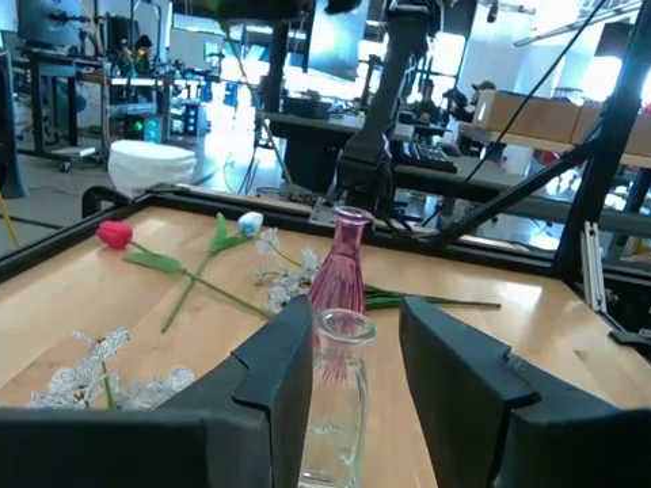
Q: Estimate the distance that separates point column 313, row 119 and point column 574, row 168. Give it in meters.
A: 0.817 m
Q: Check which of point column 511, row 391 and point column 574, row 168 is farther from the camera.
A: Point column 574, row 168
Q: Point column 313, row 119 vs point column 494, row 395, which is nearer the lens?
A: Point column 494, row 395
